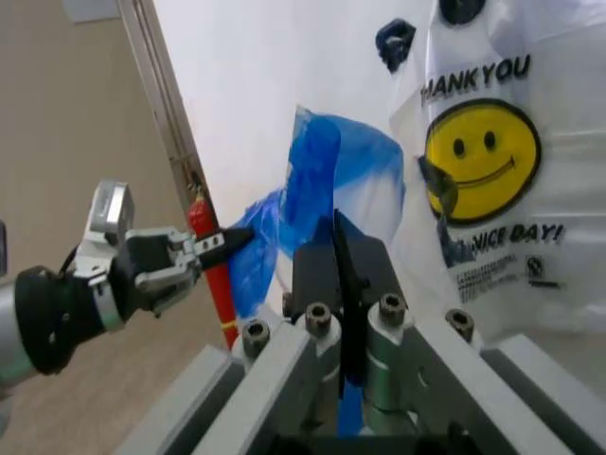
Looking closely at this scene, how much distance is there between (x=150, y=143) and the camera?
2156 millimetres

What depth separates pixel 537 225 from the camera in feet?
1.27

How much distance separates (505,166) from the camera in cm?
38.5

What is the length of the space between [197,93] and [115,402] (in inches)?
37.10

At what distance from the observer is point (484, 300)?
416 mm

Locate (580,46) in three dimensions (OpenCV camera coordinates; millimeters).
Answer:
(285, -137, 310)

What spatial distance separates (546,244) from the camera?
0.39 m

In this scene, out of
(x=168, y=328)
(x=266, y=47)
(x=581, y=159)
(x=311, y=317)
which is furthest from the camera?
(x=168, y=328)

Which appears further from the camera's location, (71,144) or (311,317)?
(71,144)

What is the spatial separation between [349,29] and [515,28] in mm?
241

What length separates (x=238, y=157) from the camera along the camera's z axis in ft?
2.71

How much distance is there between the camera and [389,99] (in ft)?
1.62

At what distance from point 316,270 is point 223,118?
0.77 meters

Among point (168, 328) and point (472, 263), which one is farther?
point (168, 328)

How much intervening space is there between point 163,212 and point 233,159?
1613mm

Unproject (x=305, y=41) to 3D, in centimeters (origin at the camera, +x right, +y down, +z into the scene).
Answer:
(1.1, -26.1, 57.6)

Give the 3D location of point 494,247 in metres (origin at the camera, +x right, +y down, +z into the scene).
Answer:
(0.259, 0.020, 0.405)

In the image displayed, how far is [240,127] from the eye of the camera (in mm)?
783

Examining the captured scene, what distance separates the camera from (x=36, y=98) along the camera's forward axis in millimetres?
1766

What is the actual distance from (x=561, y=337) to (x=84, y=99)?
235.9 centimetres

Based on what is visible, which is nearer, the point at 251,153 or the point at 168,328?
the point at 251,153

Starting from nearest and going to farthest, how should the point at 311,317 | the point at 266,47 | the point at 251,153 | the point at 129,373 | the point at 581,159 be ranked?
1. the point at 311,317
2. the point at 581,159
3. the point at 266,47
4. the point at 251,153
5. the point at 129,373

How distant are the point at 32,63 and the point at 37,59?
0.106 feet
